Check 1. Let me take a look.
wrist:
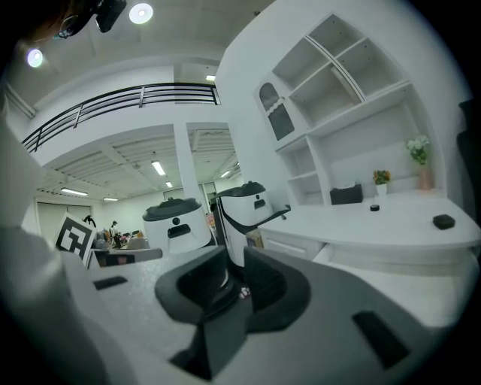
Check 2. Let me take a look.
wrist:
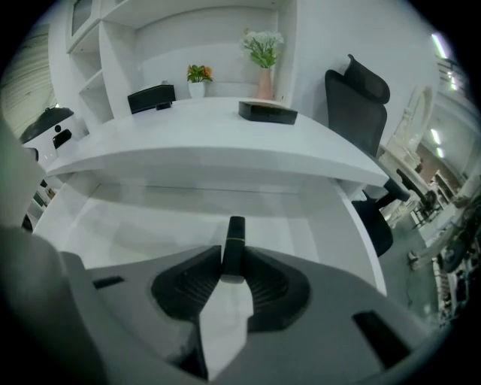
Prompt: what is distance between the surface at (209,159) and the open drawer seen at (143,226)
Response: 0.17 m

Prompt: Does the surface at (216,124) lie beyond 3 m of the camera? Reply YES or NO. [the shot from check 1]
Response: NO

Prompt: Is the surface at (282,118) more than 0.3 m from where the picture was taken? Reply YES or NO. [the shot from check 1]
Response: YES

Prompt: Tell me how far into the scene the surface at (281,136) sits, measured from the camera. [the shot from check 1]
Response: 0.79 m

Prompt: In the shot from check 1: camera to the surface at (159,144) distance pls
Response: 2.25 m

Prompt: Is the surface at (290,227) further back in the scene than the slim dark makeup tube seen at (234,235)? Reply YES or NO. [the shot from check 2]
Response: YES

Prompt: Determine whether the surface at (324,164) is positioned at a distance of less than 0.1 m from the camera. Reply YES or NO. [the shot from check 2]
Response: YES

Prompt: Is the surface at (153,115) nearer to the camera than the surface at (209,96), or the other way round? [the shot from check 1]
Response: The surface at (153,115)

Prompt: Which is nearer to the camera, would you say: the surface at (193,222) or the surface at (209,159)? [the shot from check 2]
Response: The surface at (209,159)

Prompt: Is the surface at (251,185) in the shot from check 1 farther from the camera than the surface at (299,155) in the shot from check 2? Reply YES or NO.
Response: YES

